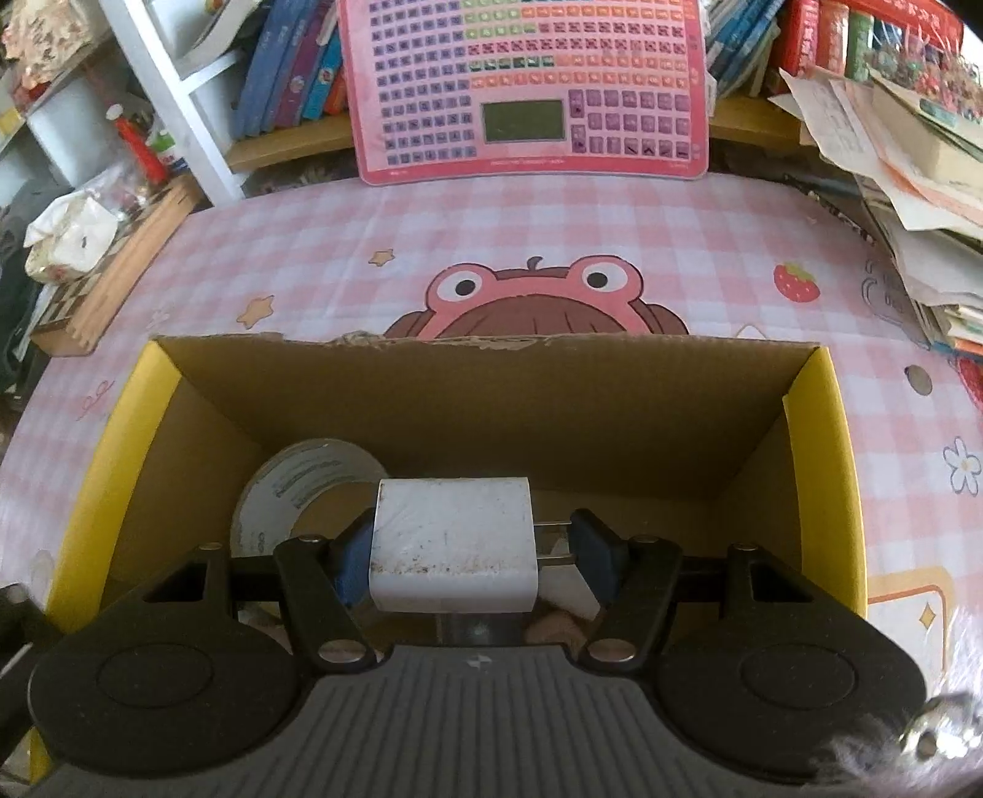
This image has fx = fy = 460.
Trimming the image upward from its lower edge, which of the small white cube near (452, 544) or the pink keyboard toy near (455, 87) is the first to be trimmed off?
the small white cube
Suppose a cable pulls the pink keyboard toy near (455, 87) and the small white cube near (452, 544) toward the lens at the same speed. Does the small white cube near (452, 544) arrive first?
yes
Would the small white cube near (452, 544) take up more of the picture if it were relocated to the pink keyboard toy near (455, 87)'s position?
no
